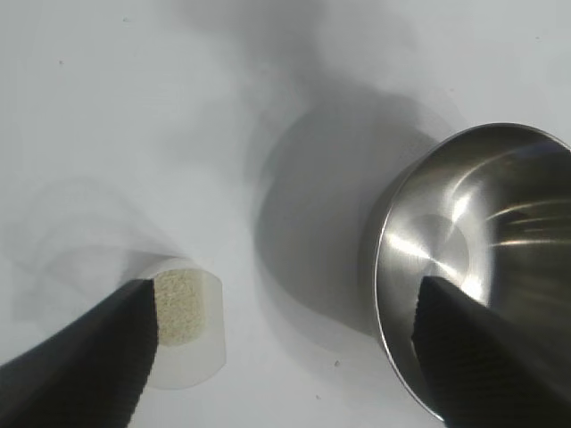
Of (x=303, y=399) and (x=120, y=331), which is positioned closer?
(x=120, y=331)

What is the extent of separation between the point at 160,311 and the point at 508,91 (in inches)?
13.75

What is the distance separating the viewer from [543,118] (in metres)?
0.430

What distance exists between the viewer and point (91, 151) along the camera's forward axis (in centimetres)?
32.5

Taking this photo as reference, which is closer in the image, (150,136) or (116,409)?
(116,409)

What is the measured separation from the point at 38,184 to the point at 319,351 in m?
0.248

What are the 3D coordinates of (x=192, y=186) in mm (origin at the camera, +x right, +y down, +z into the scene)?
(-74, -12, 345)

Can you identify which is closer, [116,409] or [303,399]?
[116,409]

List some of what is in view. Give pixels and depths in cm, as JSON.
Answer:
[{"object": "rice", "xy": [183, 304], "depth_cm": 33.5}, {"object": "scoop", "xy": [188, 334], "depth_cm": 33.7}, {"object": "bowl", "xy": [473, 259], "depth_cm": 38.7}]

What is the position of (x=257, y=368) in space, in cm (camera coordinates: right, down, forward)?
(-2.7, 13.2, 36.9)

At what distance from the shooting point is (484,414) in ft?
0.285

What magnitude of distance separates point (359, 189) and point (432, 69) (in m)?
0.121

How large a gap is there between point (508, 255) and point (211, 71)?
11.02 inches

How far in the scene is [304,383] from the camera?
384 millimetres

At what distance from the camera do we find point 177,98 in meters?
0.338

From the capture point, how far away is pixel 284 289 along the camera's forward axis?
1.214 feet

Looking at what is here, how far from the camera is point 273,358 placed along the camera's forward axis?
1.223 feet

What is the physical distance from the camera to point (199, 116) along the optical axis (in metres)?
0.343
